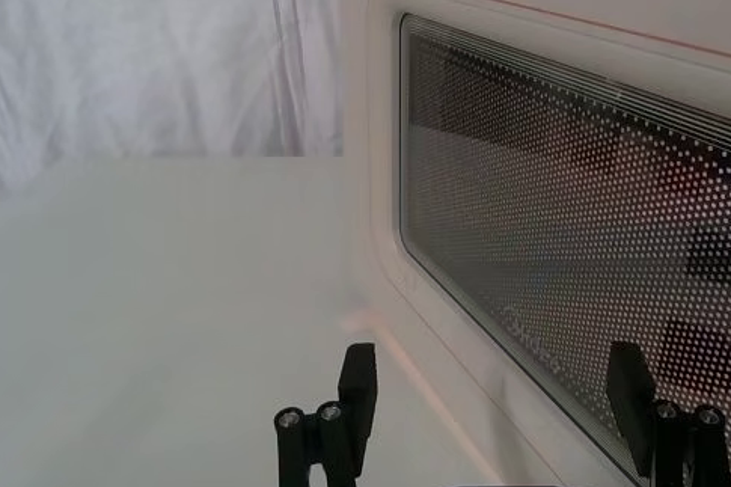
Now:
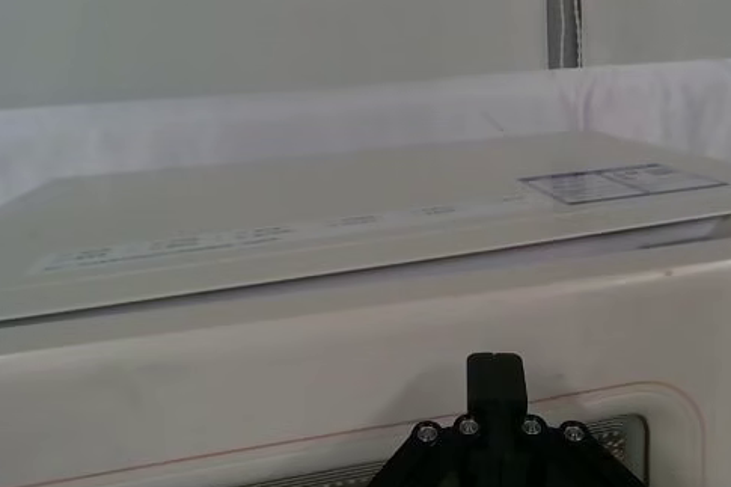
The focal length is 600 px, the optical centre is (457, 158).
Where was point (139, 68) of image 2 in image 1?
out of view
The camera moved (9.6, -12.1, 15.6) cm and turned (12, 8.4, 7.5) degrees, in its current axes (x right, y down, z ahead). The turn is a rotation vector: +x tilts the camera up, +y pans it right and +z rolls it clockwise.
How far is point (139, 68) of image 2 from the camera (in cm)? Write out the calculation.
Same point in image 1: out of view, so can't triangulate
Estimated depth ≈ 69.3 cm
